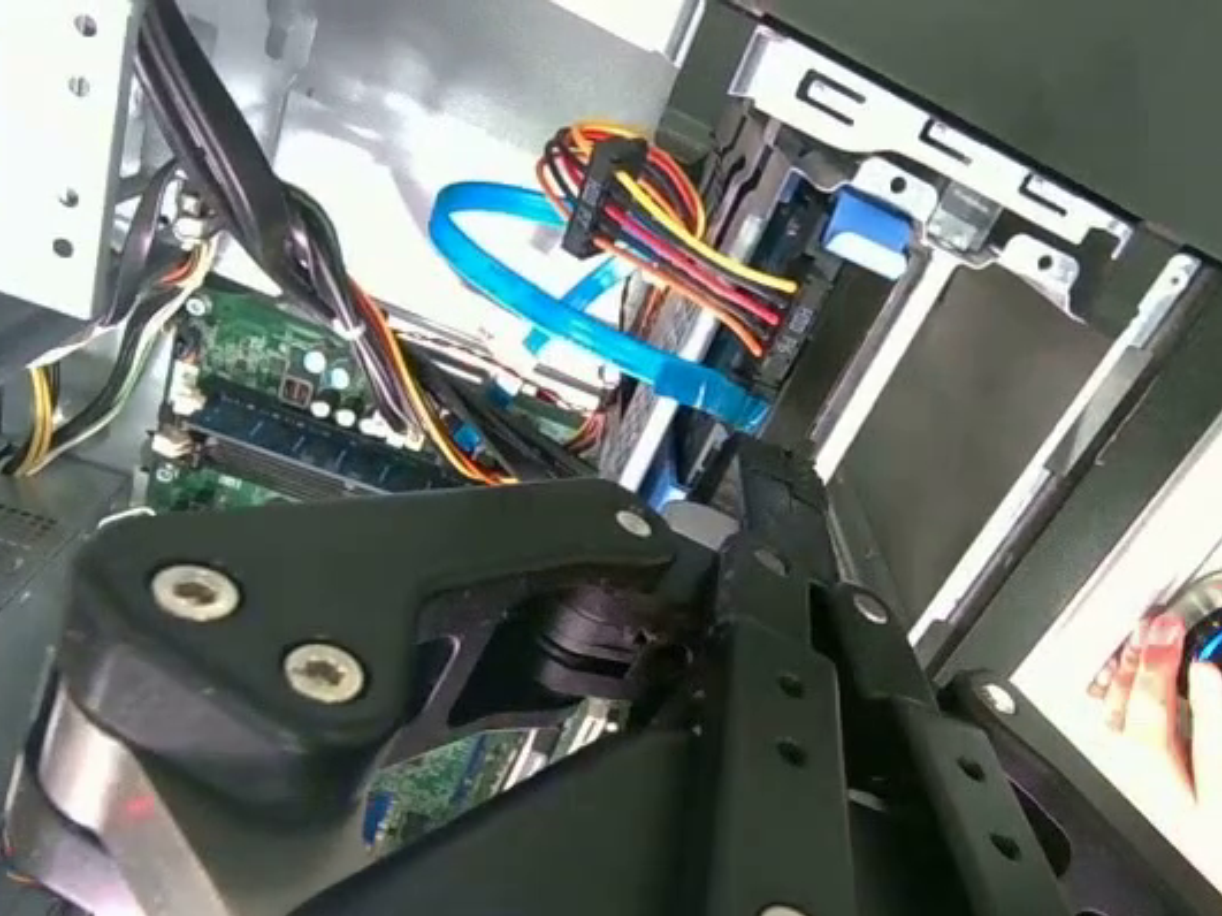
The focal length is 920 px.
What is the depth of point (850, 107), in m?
0.161
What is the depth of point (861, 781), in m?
0.105
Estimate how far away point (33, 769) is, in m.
0.071
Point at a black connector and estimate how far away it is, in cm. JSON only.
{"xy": [617, 155], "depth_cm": 18.2}
